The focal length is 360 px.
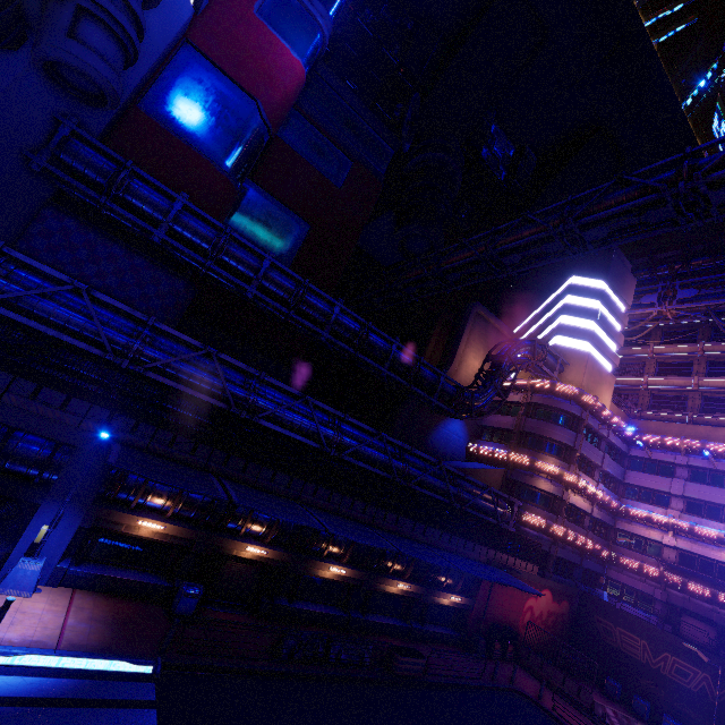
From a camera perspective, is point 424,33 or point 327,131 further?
point 424,33

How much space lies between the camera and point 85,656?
1126 centimetres

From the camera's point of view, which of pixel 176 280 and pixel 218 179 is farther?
pixel 218 179

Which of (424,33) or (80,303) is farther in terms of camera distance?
(424,33)

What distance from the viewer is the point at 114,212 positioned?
1761cm

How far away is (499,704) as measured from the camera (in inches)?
776

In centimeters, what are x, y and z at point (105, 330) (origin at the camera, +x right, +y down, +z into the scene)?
(-975, -123, 1378)

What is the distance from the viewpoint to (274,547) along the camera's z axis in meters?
18.7

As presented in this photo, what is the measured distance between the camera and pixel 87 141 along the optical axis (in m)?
17.3

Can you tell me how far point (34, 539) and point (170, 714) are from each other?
8.04m

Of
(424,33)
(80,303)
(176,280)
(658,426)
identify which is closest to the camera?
(80,303)

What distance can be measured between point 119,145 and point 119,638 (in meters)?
22.1

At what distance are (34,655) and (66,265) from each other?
15.1 m

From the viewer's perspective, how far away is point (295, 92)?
24.7 meters

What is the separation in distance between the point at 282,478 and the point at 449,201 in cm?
3817

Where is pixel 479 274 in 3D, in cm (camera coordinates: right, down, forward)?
(850, -636, 2628)

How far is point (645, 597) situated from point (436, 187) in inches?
1820

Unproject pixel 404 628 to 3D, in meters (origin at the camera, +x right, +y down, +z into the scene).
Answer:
(2.65, 16.59, 22.64)

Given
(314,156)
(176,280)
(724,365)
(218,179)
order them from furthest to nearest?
(724,365) → (314,156) → (218,179) → (176,280)

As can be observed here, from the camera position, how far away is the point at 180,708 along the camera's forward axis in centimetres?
1109

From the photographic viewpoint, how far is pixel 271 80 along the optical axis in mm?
23109

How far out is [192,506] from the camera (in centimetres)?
1661

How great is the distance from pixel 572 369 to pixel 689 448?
42.8 feet
